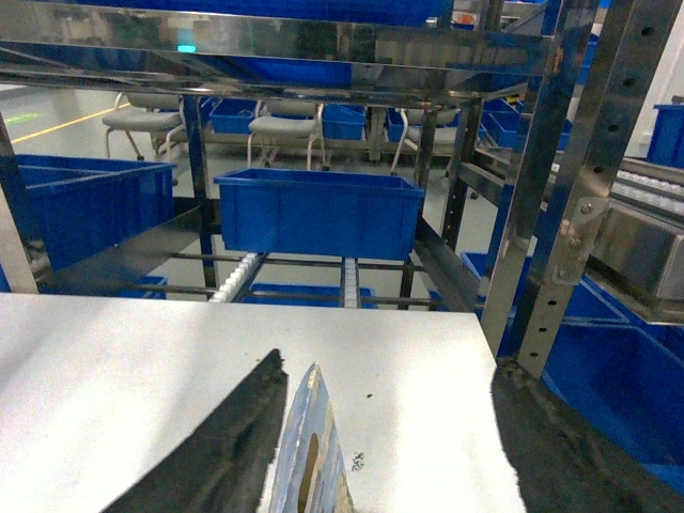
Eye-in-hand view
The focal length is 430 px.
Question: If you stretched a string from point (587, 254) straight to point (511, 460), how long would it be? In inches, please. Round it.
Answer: roughly 23 in

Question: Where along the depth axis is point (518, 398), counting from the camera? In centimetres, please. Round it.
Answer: roughly 9 cm

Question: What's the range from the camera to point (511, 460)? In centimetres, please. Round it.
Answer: roughly 9 cm

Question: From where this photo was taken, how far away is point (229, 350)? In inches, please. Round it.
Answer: roughly 20 in

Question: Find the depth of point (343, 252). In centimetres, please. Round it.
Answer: roughly 104 cm

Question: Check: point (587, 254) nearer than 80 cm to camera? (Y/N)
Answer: Y

